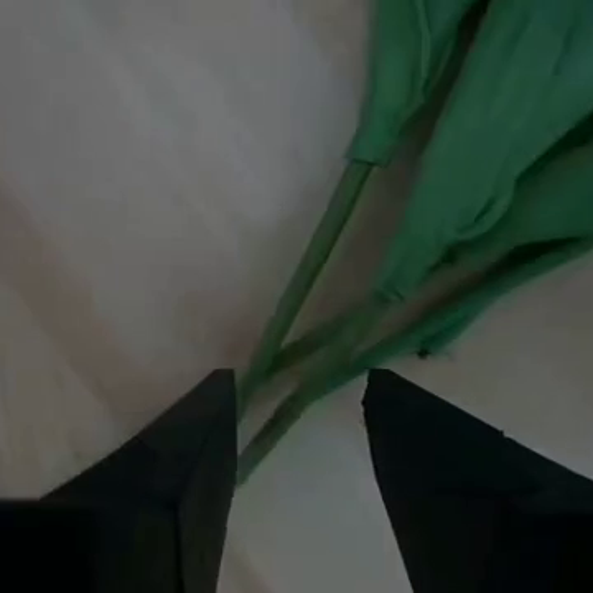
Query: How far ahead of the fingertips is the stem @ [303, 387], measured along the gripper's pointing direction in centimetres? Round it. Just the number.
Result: 1
